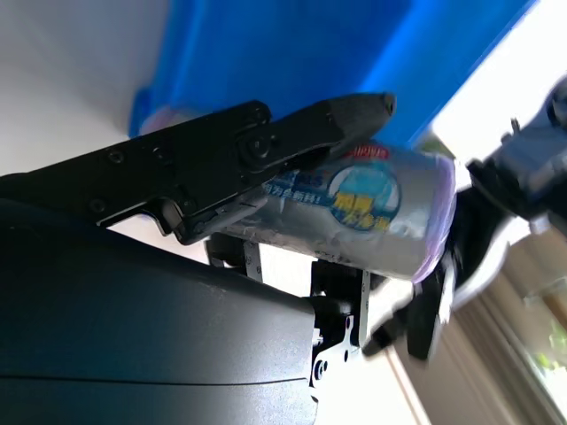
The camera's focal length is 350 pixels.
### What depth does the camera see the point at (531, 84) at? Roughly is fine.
Estimated at 0.49 m.

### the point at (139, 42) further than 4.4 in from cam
Yes.

